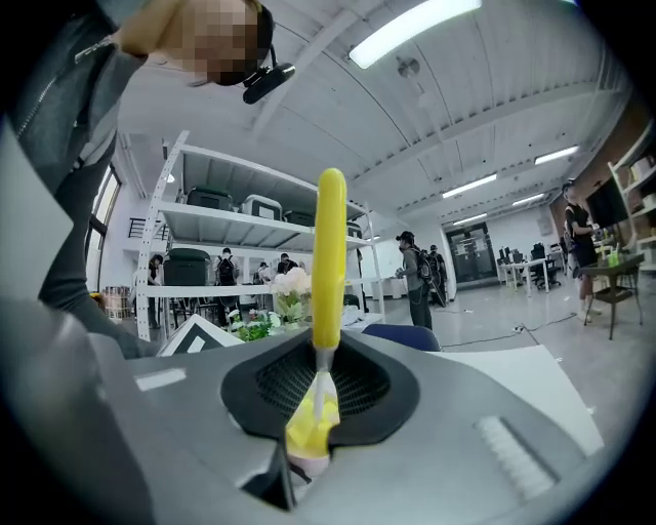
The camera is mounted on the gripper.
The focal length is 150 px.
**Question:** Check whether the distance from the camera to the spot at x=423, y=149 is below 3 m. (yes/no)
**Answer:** yes

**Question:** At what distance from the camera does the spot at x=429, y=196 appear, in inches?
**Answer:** That's 132.5 in.

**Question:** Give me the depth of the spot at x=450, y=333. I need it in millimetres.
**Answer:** Estimated at 1834 mm.

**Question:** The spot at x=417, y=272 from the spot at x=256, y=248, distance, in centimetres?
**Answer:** Around 194.1 cm.

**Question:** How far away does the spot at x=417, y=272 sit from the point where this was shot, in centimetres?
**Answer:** It's about 184.1 cm away.

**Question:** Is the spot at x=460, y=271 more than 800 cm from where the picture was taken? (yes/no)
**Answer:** no

